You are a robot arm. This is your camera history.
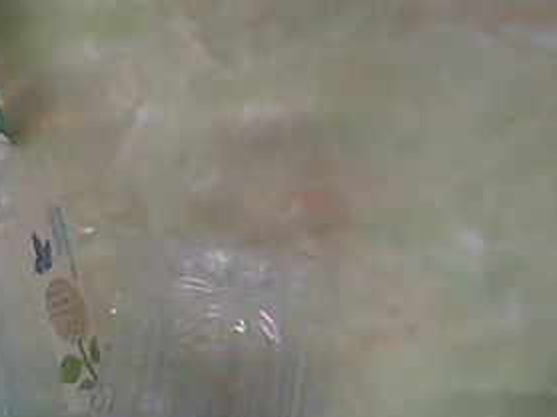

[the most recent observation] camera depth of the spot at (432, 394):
9.5in.
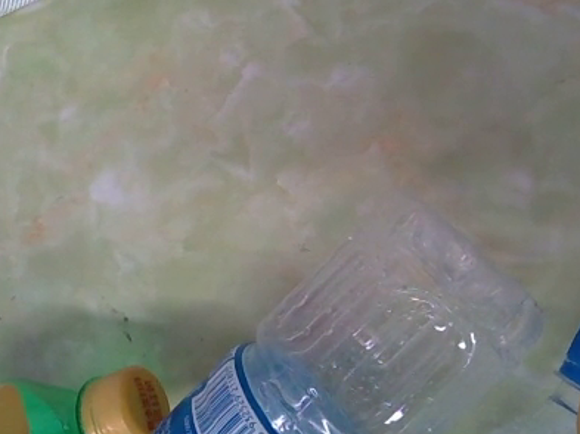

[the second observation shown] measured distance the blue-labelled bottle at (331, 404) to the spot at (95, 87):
7.6in.
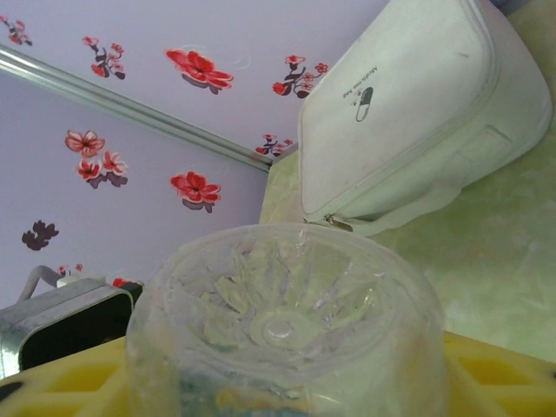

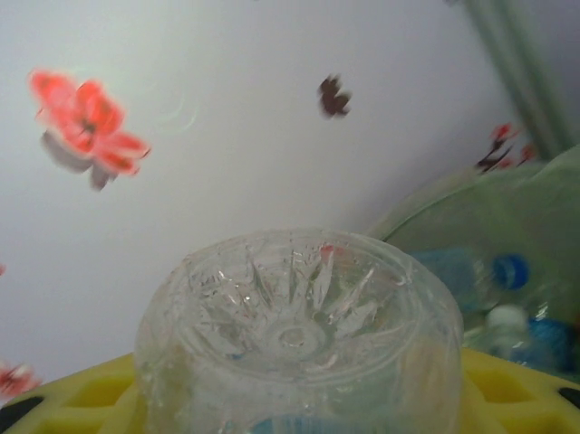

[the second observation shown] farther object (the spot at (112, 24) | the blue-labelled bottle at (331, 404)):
The spot at (112, 24).
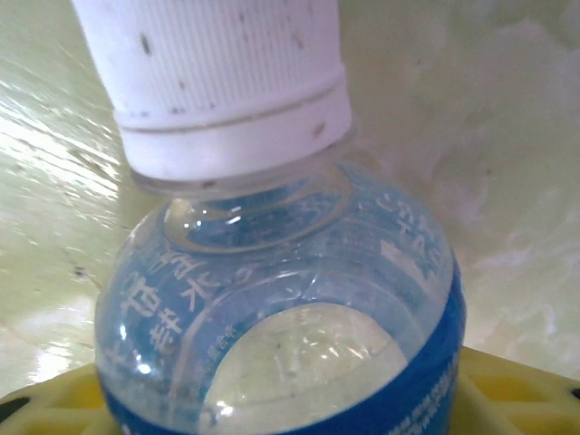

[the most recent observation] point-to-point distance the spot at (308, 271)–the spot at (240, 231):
0.8in.
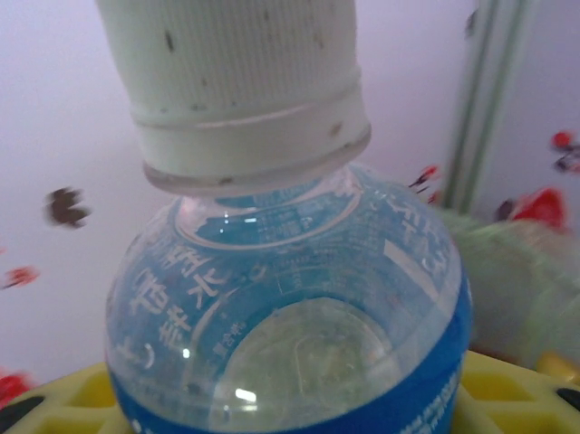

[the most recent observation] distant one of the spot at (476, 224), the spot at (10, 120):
The spot at (476, 224).
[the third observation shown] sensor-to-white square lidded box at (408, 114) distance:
11.8in.
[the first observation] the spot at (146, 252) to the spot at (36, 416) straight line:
2.9in.
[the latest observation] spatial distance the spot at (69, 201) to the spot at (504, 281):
15.1in.
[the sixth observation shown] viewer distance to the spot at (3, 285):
13.0in.
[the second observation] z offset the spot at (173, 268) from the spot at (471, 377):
1.8in.
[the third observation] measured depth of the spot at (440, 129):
10.4in.
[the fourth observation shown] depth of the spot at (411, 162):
15.8in.
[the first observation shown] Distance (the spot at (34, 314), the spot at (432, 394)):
4.8in.
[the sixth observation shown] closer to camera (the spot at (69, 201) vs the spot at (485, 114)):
The spot at (69, 201).
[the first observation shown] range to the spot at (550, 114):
9.6in.
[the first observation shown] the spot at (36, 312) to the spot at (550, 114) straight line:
6.6in.
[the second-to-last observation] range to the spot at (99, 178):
3.5in.
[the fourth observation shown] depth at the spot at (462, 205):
13.1in.
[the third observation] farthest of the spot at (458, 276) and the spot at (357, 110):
The spot at (357, 110).
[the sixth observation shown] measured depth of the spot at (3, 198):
11.3in.
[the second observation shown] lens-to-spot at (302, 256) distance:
9.0in.
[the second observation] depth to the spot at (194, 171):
9.9in.
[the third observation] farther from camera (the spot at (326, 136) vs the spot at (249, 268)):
The spot at (326, 136).
